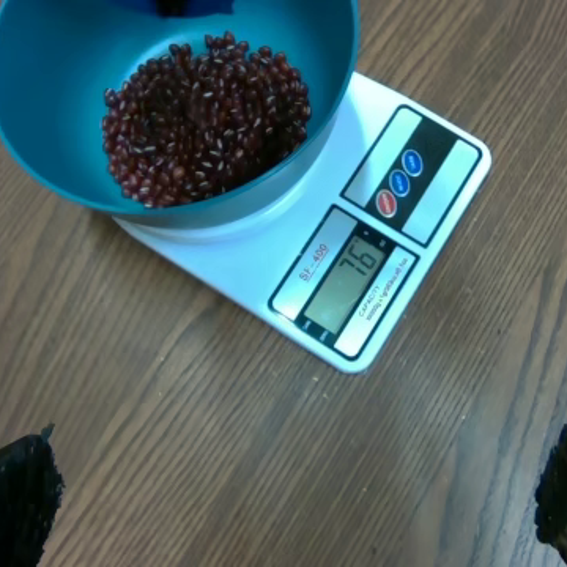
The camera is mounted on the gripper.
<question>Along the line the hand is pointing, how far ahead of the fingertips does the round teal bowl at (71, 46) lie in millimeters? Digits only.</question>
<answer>224</answer>
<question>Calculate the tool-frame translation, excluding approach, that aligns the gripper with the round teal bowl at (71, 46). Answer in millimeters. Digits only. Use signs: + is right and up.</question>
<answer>(-125, 67)</answer>
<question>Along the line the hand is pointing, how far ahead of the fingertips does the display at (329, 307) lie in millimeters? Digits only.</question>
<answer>168</answer>
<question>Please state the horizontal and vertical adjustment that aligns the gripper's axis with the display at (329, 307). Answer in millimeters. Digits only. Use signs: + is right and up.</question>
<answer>(12, -58)</answer>
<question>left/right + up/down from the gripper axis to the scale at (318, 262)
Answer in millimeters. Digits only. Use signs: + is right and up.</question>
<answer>(6, -39)</answer>
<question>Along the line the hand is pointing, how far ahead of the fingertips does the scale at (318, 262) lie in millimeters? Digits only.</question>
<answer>183</answer>
